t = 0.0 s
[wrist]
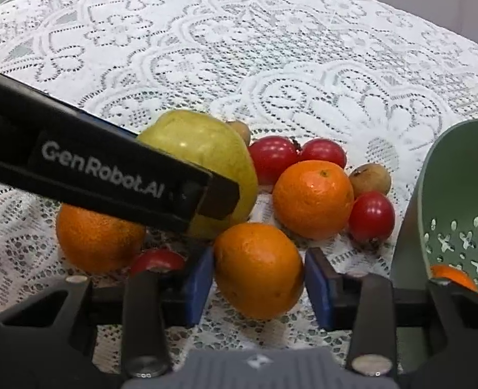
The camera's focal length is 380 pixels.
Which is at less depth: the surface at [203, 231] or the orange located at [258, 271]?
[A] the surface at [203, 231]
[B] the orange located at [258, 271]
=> B
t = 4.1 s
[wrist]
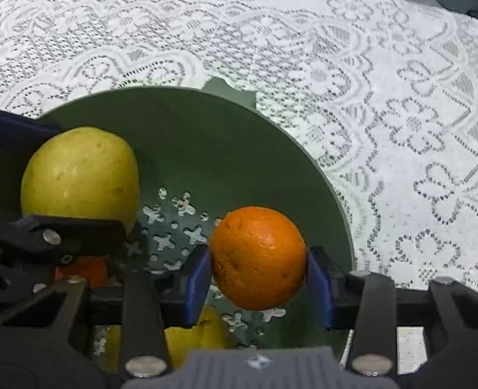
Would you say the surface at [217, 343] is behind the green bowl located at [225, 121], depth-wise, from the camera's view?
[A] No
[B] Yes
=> A
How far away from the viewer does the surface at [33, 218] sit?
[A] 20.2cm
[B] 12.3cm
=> B
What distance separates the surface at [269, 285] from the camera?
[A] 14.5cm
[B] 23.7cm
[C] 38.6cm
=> A
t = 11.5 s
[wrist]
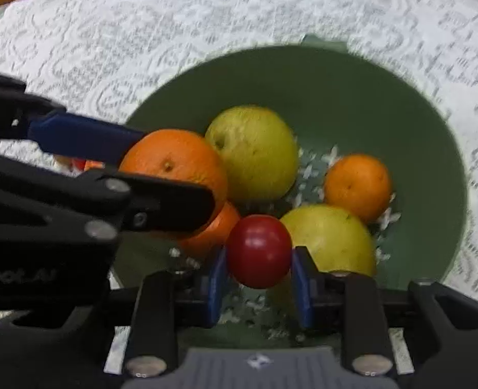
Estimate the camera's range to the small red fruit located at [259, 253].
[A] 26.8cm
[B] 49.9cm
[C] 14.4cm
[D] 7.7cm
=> C
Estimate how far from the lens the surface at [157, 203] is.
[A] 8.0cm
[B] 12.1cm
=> B
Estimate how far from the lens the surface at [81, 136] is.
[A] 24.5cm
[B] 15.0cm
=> B
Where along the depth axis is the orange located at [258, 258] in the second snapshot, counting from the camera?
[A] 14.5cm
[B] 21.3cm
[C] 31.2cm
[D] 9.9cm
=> A
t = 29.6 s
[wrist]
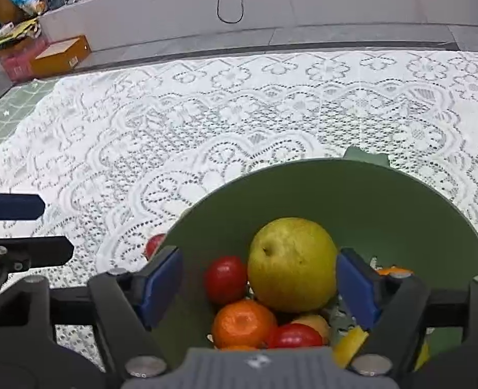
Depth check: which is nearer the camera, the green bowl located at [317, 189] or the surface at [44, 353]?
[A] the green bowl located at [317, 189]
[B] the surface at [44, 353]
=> B
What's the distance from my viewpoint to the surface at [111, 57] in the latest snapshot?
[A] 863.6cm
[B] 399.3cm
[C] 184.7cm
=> C
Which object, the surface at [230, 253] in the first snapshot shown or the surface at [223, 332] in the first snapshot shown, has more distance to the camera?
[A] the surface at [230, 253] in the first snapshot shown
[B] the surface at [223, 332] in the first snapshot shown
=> B
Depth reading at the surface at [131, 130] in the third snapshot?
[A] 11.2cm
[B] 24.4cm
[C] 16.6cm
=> C
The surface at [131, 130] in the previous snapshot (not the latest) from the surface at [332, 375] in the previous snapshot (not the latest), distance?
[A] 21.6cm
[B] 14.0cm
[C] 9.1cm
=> B
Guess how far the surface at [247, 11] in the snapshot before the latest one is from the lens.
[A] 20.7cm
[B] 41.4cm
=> B
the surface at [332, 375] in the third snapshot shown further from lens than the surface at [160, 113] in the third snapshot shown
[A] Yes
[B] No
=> B
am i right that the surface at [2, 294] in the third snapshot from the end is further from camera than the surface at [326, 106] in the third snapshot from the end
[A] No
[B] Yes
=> A
